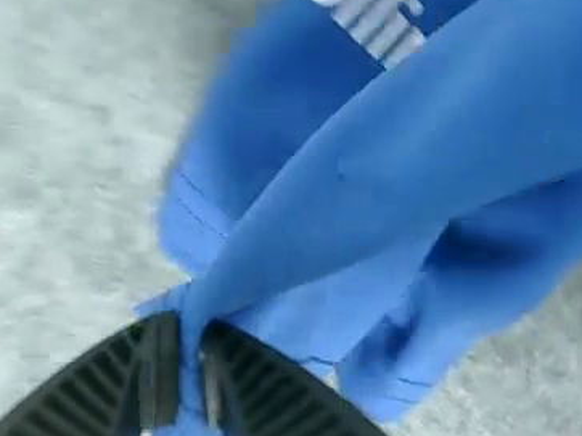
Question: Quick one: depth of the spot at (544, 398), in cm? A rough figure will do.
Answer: approx. 23 cm

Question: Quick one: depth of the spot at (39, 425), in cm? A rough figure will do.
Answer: approx. 10 cm

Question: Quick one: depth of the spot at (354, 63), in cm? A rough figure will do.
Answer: approx. 20 cm

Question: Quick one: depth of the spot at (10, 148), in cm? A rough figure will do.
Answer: approx. 22 cm

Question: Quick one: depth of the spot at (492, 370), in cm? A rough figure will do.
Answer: approx. 23 cm

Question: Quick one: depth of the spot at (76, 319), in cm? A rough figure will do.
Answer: approx. 23 cm

